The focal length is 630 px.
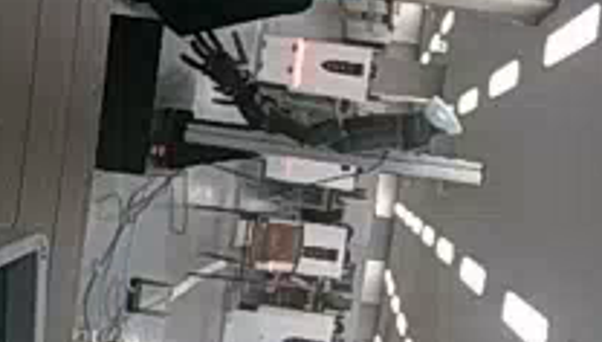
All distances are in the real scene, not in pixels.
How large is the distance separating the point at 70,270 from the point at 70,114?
0.658 feet

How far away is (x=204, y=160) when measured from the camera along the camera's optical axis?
253.1 cm

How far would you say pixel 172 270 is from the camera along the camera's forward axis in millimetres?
3915

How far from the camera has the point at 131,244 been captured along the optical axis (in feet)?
10.514

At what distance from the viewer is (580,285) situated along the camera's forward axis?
365.2 cm

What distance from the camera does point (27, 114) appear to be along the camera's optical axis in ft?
2.161

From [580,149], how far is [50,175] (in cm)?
387.8

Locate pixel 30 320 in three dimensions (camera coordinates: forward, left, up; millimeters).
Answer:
(382, 163, -91)

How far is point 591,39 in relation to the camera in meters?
4.071

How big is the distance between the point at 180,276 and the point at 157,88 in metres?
2.053

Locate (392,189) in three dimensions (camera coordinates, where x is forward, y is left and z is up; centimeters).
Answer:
(743.8, -108.8, -23.2)

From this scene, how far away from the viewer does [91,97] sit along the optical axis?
809 millimetres

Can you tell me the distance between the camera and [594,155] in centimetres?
376.5

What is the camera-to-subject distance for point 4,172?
0.628 meters

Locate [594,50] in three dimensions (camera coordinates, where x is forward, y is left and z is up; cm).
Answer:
(401.6, -190.2, 77.7)
